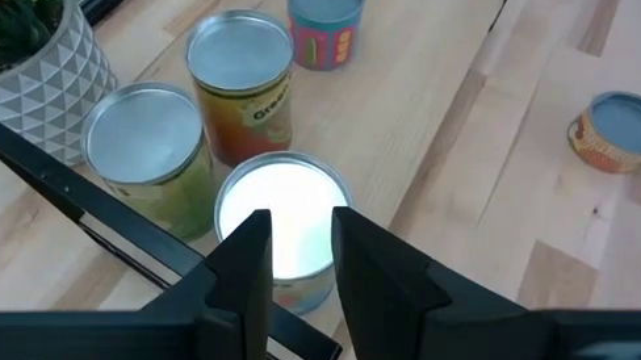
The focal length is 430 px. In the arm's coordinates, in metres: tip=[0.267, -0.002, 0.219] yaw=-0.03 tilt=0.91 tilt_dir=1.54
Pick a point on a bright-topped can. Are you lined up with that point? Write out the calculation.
Bright-topped can: pixel (284, 208)
Where the gripper would land if lowered vertically: (279, 350)
Offset right in the image ~ 0.000 m
Offset up in the image ~ 0.049 m
Image right, in the arm's axes = (cos(yaw), sin(yaw)) = (cos(-0.03), sin(-0.03)) = (1.000, -0.030)
Image up, in the arm's axes = (-sin(yaw), cos(yaw)) = (0.030, 1.000)
Move = offset right * image right + offset up * image up = 0.000 * (1.000, -0.030) + 0.049 * (0.030, 1.000) = (0.001, 0.049) m
New position = tip + move = (0.267, -0.002) + (0.001, 0.049) = (0.268, 0.047) m
Distance to move = sqrt(0.001**2 + 0.049**2) = 0.049 m
Lined up (within 0.02 m)? 0.049 >= 0.02, so no
